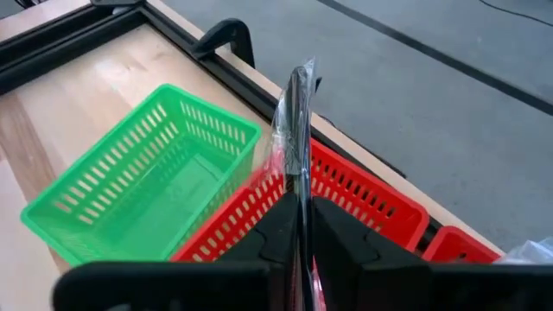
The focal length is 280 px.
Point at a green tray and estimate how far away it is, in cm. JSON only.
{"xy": [136, 194], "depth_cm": 26.4}
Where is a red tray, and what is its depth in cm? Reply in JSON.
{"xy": [384, 210], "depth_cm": 20.7}
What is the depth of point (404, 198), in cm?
19.2
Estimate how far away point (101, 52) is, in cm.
38.5
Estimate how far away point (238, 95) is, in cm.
32.4
